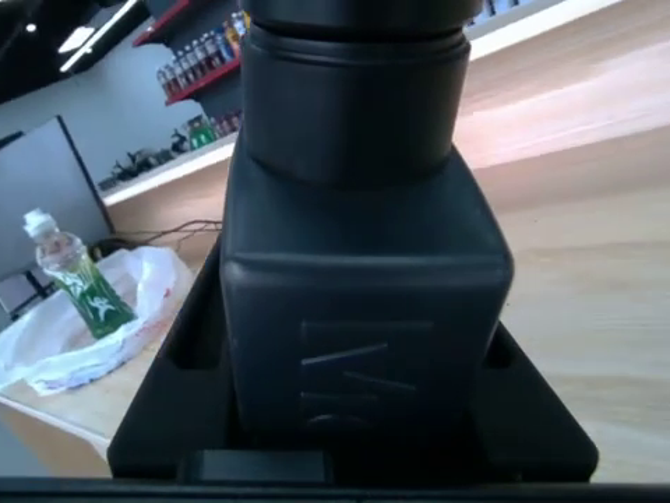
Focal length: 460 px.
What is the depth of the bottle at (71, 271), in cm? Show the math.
Physical span ≈ 5.8 cm
Endpoints: (57, 283), (89, 259)
Span in the image = √((89 - 57)² + (283 - 259)²) = 40 px
Distance = focal length × physical span / span in the image = 460 × 5.8 / 40 = 66.7 cm
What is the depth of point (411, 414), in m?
0.071
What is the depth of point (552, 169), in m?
0.519
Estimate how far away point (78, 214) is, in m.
1.093
